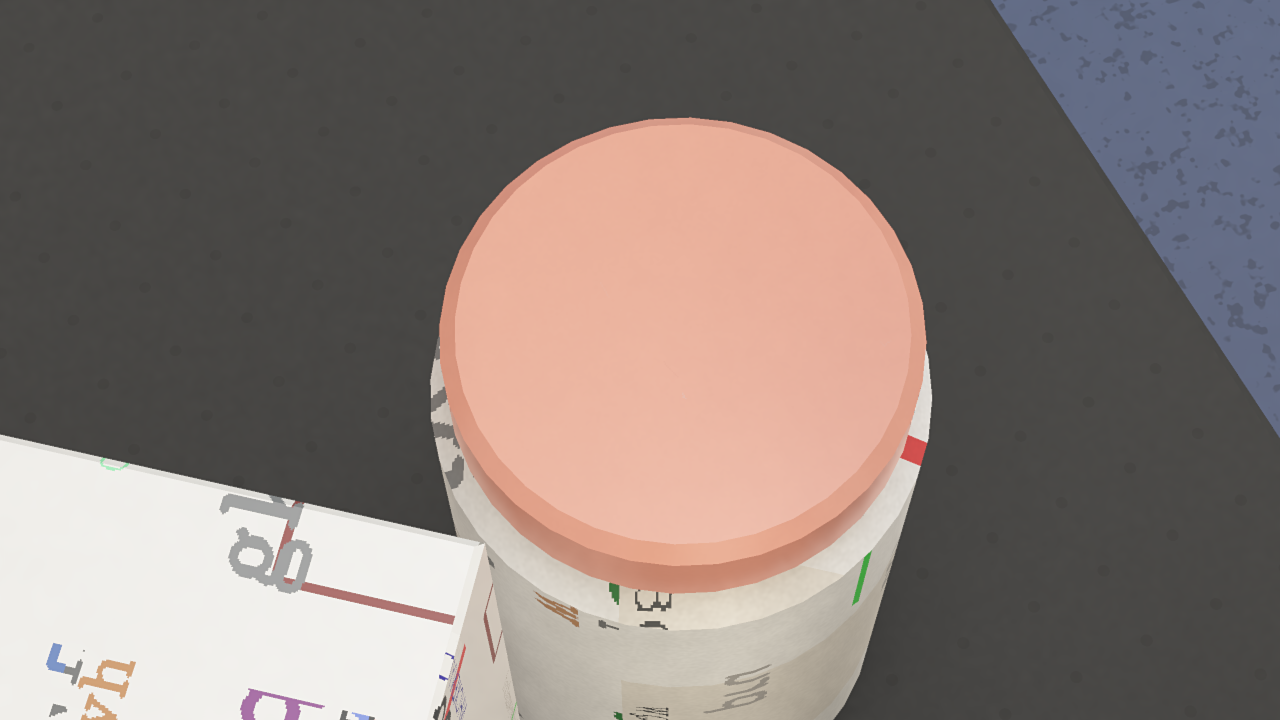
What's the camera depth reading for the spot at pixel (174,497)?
23.9 centimeters.

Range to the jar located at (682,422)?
29.4 centimeters.

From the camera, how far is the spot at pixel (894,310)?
29.9 centimeters.

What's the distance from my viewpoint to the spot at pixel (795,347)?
29.7 centimeters.

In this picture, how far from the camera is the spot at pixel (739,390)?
29.5 centimeters.

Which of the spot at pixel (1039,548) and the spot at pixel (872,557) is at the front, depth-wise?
The spot at pixel (872,557).

